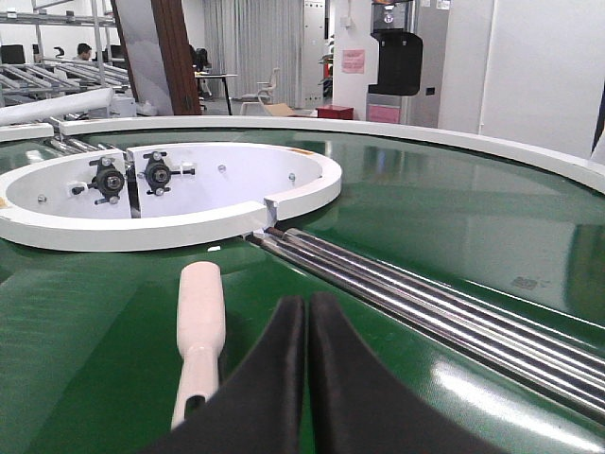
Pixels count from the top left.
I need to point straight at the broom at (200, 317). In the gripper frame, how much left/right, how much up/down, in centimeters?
left by 8.0, down by 14.0
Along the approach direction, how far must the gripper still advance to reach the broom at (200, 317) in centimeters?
21.5
